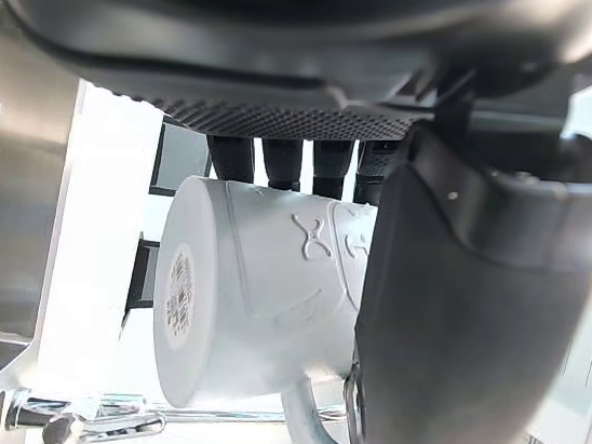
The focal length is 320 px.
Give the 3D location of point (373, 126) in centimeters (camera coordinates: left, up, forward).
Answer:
(-1.9, 2.3, 7.9)

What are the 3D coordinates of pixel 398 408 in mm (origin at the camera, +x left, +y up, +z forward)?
(-20, -37, 62)

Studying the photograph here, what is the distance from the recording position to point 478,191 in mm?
44

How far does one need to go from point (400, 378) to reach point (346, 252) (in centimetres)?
4.7

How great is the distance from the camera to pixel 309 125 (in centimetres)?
8.1

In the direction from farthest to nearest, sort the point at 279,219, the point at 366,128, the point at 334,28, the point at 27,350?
the point at 27,350 → the point at 279,219 → the point at 366,128 → the point at 334,28

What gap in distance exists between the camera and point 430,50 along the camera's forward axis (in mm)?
44

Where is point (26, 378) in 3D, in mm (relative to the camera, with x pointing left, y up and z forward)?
(308, -179, 378)

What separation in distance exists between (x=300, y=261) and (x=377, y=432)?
47mm

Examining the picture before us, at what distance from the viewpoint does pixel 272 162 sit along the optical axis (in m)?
0.13

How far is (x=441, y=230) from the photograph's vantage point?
49mm

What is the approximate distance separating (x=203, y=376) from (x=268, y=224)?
45mm

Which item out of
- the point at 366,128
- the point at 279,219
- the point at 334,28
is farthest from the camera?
the point at 279,219

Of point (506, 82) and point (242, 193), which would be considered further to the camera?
point (242, 193)

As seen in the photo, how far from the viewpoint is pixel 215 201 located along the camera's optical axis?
0.313 feet

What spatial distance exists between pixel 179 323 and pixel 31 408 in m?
0.39

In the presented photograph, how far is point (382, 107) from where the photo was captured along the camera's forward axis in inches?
2.27

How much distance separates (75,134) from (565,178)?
18.30 inches

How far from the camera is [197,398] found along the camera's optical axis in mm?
88

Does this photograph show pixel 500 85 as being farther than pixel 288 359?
No

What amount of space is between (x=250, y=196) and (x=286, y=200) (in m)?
0.01

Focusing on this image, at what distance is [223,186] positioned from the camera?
10.1cm

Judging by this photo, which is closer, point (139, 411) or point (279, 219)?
point (279, 219)
